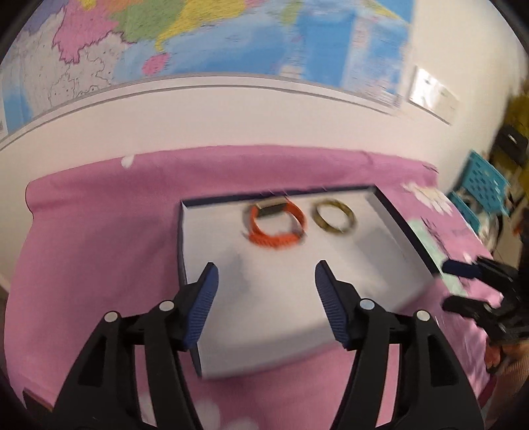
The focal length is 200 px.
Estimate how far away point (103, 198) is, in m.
0.245
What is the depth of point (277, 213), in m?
0.260
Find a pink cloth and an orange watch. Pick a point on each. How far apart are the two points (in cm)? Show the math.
Pink cloth: pixel (100, 248), depth ≈ 18.7 cm
Orange watch: pixel (270, 206), depth ≈ 24.7 cm
Gap in the image plane ≈ 21.8 cm
Depth gap = 24.7 - 18.7 = 6.0 cm
Distance = √(gap in the image plane² + depth gap²) = √(21.8² + 6.0²) = 22.6 cm
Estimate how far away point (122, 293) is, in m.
0.159
